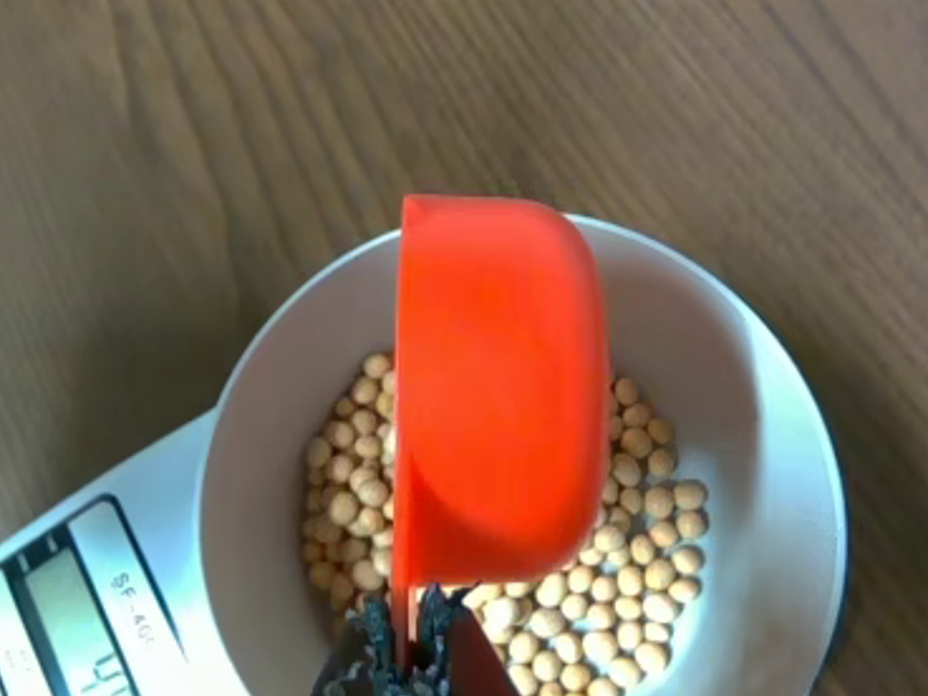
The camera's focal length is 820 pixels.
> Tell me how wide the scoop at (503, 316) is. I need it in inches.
1
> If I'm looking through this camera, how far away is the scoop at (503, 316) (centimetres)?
10
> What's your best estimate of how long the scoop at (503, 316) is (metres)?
0.05
